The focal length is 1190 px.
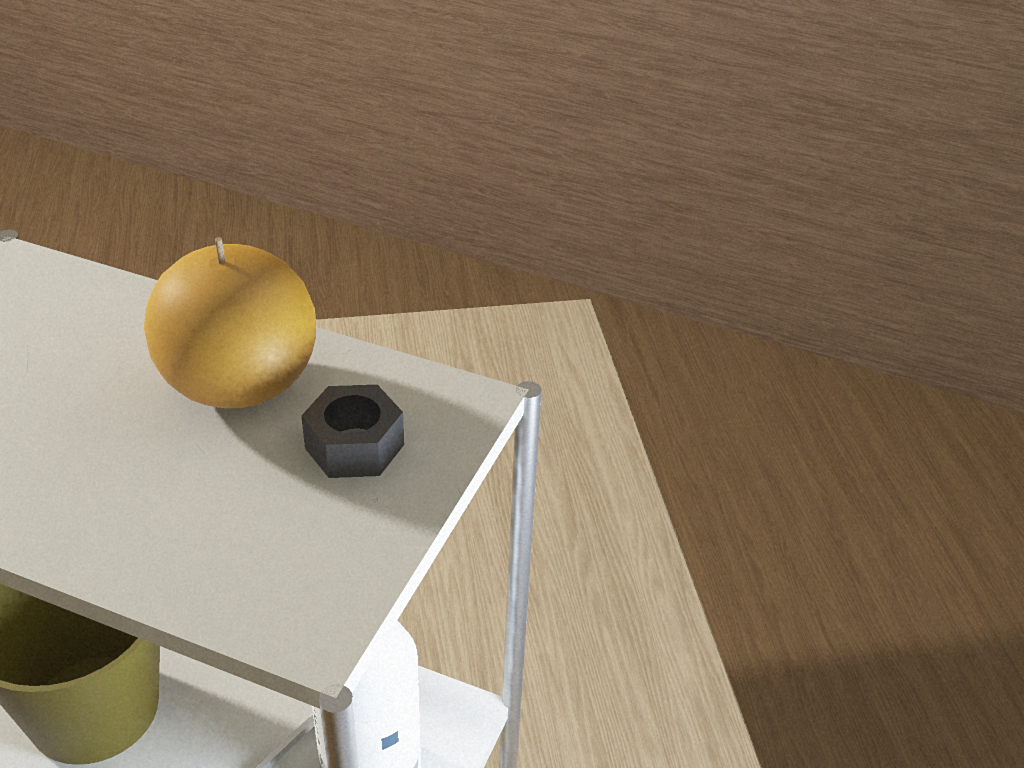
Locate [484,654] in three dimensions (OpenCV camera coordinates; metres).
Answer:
(-0.027, 0.263, 1.160)

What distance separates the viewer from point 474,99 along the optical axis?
2789mm

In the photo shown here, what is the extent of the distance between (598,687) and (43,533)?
0.80 m

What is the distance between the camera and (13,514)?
417 millimetres

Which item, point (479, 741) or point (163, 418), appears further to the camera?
point (479, 741)

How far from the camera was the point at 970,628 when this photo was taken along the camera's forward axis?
7.276 ft

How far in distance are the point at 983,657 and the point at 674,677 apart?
4.123 feet

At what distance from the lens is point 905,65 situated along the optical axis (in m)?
2.33

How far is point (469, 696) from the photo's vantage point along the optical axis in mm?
615

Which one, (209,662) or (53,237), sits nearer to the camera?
(209,662)

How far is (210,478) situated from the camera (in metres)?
0.43

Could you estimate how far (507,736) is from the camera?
0.63m

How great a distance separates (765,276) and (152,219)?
5.265 feet

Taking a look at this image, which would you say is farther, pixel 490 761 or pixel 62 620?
pixel 490 761

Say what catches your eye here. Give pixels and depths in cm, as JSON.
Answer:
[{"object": "nut", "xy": [353, 415], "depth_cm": 45.1}]

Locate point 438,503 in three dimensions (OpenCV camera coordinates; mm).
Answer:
(-26, 43, 427)

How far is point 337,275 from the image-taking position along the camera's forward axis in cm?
300.2

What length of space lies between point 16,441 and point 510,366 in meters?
1.07
